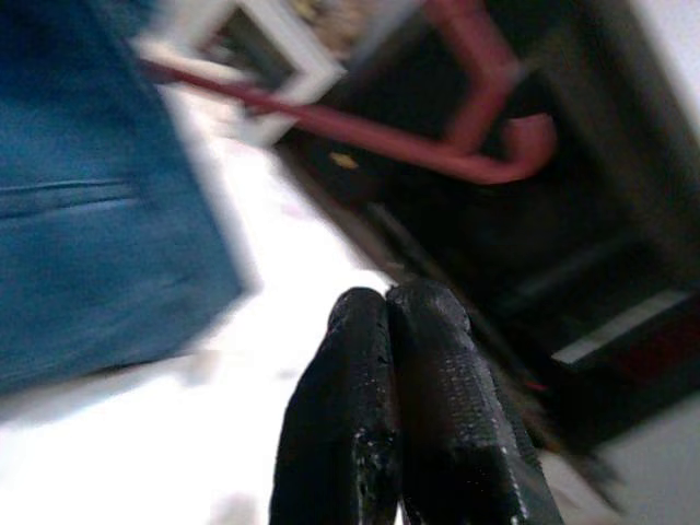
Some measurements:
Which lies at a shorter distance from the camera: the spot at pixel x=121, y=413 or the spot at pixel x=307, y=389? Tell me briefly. Should be the spot at pixel x=307, y=389.
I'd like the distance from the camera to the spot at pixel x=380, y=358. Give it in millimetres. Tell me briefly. 68 millimetres.
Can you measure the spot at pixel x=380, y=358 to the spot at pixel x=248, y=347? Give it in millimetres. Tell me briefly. 236 millimetres
